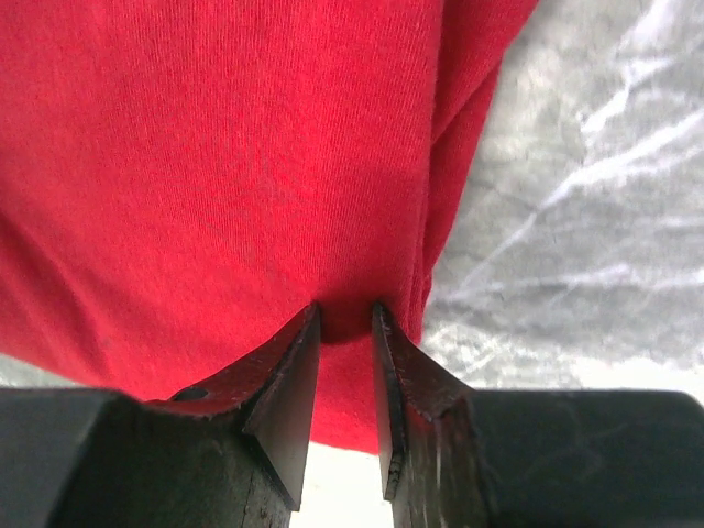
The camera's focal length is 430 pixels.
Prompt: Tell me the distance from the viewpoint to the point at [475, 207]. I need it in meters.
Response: around 0.129 meters

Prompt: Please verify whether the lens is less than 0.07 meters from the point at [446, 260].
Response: no

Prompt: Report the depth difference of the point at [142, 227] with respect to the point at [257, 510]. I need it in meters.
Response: around 0.069 meters

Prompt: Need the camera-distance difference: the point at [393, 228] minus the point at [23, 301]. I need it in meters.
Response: around -0.062 meters

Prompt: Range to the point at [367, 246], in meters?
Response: around 0.123 meters

